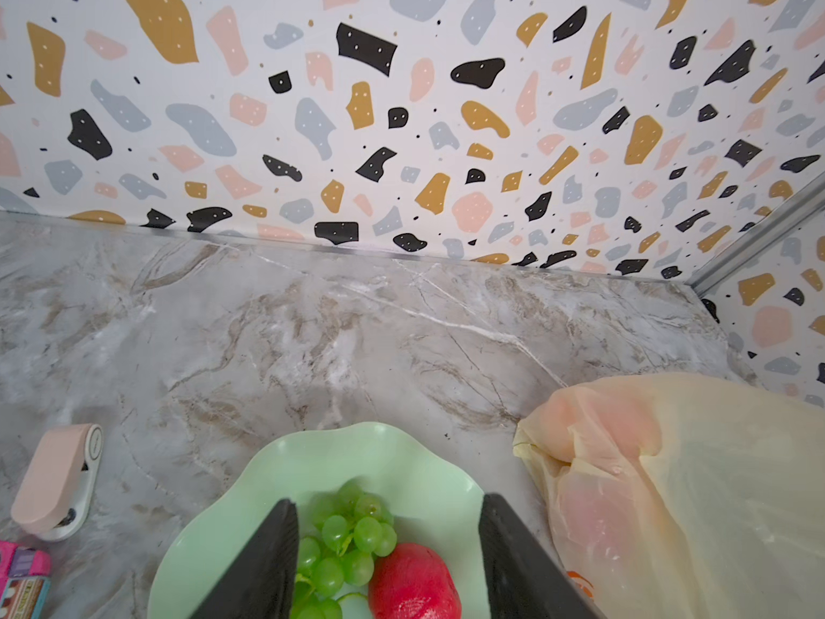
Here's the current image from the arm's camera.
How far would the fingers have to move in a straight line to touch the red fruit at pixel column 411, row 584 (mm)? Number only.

164

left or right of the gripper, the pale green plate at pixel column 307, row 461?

left

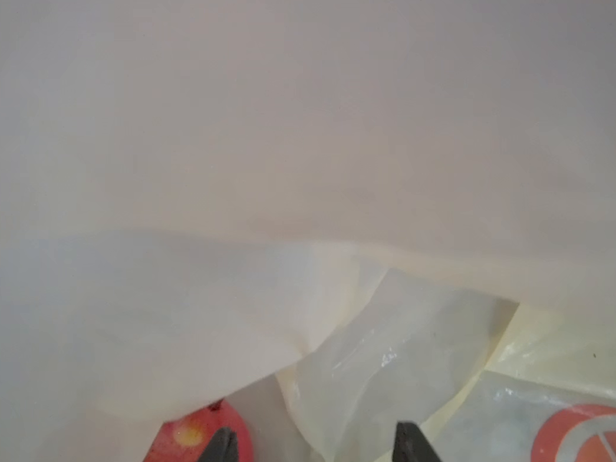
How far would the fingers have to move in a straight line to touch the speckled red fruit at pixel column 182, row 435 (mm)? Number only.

124

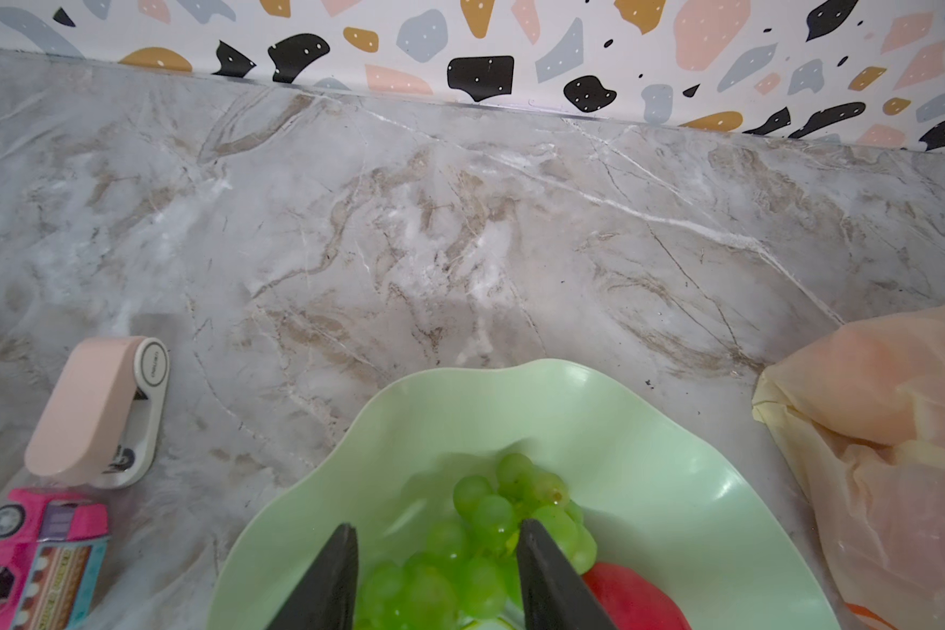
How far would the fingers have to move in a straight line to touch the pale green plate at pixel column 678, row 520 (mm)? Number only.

124

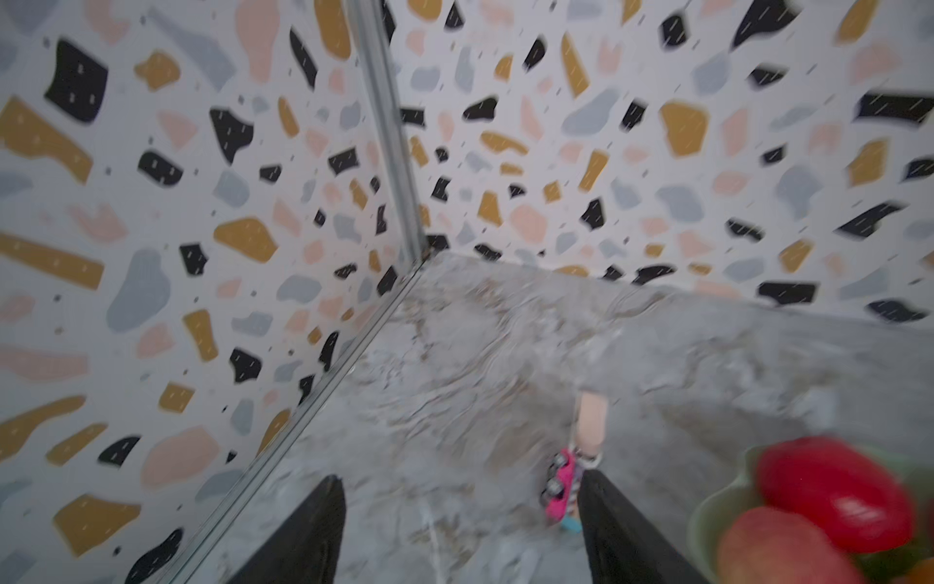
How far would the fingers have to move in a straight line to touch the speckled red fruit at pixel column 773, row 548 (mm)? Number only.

187

